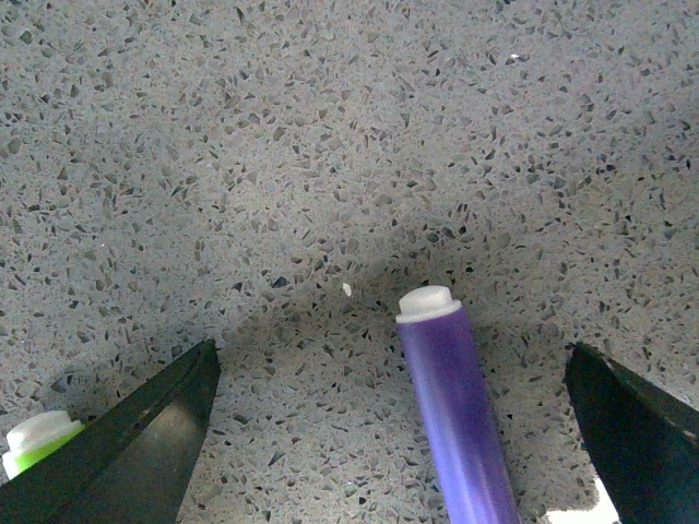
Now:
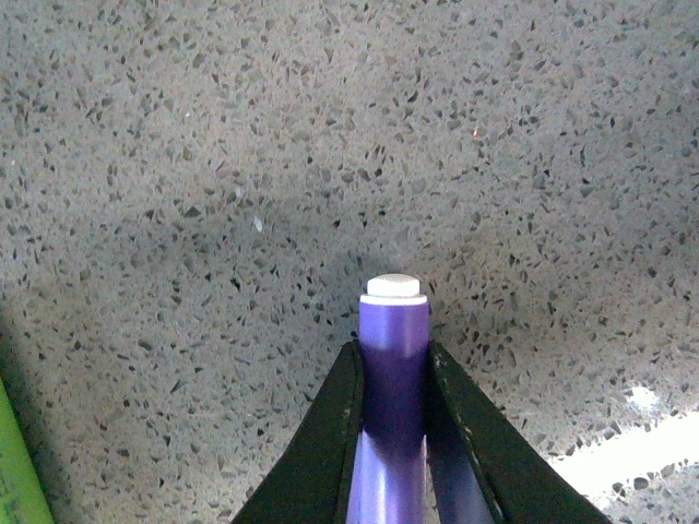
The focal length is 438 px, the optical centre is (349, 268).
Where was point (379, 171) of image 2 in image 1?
[463, 229]
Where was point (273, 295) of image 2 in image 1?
[367, 359]
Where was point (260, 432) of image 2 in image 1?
[362, 501]
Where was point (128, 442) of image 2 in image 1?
[227, 520]
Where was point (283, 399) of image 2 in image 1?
[383, 464]
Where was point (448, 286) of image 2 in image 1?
[540, 338]
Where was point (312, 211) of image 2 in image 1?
[400, 272]
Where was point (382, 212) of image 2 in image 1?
[470, 269]
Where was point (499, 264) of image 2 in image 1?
[590, 312]
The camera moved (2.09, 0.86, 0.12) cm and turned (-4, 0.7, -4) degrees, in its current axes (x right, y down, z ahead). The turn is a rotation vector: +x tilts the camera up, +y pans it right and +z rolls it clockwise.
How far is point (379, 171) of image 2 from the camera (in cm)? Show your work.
In image 1: (463, 229)
Lens distortion: small
Corrected for the turn = (463, 229) rotated by (4, -0.7, 4) degrees = (462, 206)
Disparity in x = 462 − 379 = 83 px
Pixels from centre = 462 − 349 = 113 px
Depth = (focal length × move right − pixels from centre × move ahead) ÷ disparity = (438 × 2.09 − 113 × 0.12) ÷ 83 = (915.42 − 13.56) ÷ 83 = 901.86 ÷ 83 = 10.9 cm
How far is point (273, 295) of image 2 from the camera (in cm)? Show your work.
In image 1: (367, 359)
Lens distortion: small
Corrected for the turn = (367, 359) rotated by (4, -0.7, 4) degrees = (356, 328)
Disparity in x = 356 − 273 = 83 px
Pixels from centre = 356 − 349 = 7 px
Depth = (focal length × move right − pixels from centre × move ahead) ÷ disparity = (438 × 2.09 − 7 × 0.12) ÷ 83 = (915.42 − 0.84) ÷ 83 = 914.58 ÷ 83 = 11.0 cm
